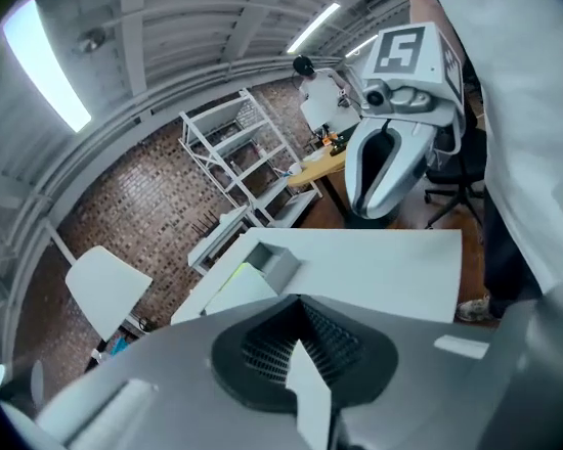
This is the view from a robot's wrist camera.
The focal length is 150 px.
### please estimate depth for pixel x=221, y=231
152.6 cm.

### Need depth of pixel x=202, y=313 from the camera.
31.8 cm.

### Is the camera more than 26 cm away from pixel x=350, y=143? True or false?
False.

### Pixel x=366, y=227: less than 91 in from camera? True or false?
True.

